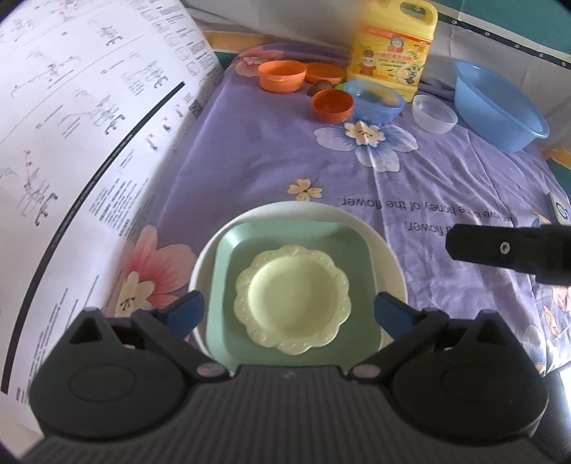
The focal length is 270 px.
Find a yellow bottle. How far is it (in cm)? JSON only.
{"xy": [395, 31], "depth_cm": 34.6}
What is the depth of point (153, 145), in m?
0.342
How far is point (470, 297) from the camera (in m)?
0.234
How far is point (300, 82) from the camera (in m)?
0.441
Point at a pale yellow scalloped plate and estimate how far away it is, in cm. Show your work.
Pixel: (292, 303)
Endpoints: (237, 318), (348, 280)
Span in pixels = √((348 - 237)² + (318 - 280)²) = 117 px
True span ≈ 10.1 cm
Distance from the camera = focal length · true span / span in pixels = 270 · 10.1 / 117 = 23.3 cm
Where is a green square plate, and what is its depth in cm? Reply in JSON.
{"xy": [228, 343], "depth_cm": 20.1}
